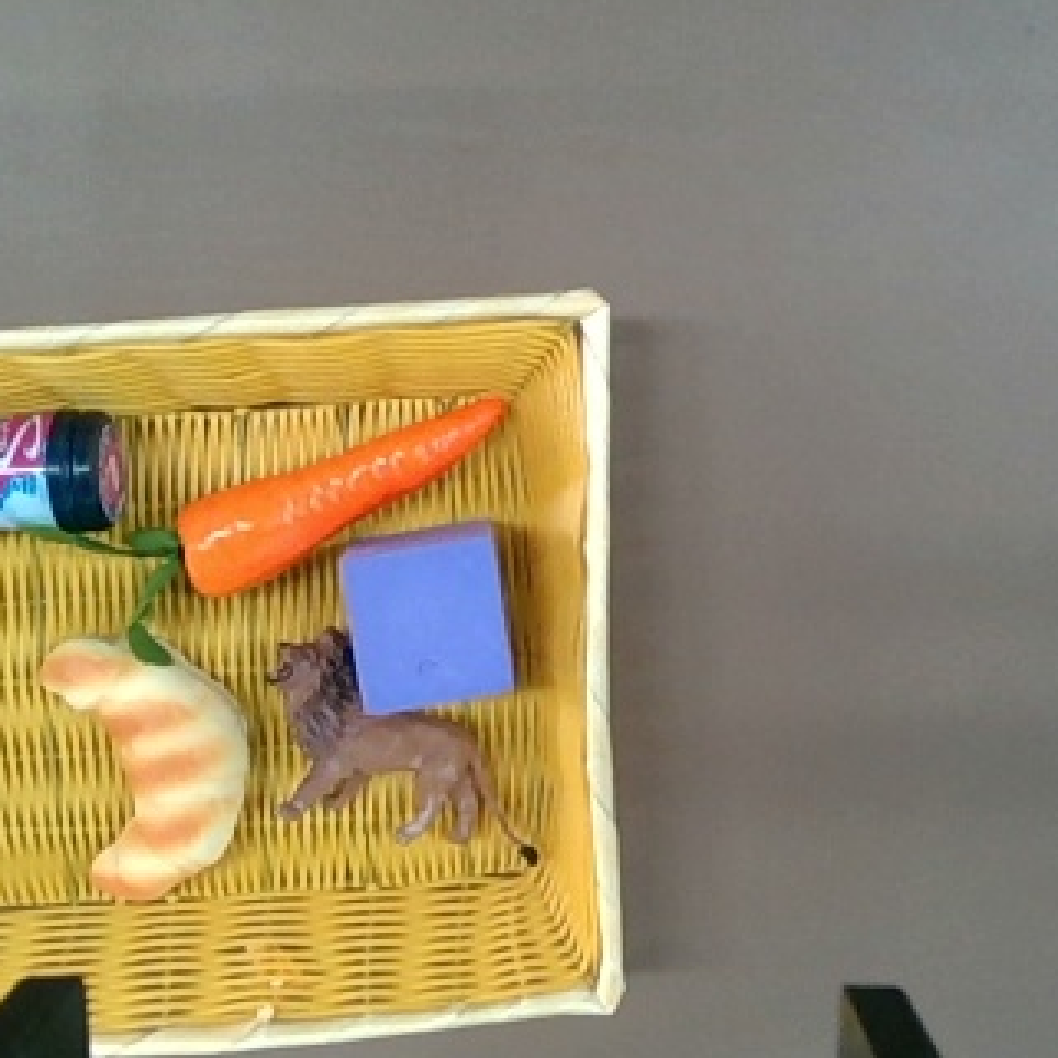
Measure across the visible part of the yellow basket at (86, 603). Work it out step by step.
Real size: about 29.0 cm
Endpoints: (67, 330), (120, 1054)
Size in the image = sqrt((120 - 67)^2 + (1054 - 330)^2) = 726 px
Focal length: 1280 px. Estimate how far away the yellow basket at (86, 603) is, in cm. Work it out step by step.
Depth = focal length * real size / size in the image = 1280 * 29.0 / 726 = 51.1 cm
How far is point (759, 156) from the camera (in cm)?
52.5
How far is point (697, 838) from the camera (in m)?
0.580
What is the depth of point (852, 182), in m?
0.529
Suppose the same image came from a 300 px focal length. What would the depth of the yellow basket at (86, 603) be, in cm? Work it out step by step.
Depth = focal length * real size / size in the image = 300 * 29.0 / 726 = 12.0 cm
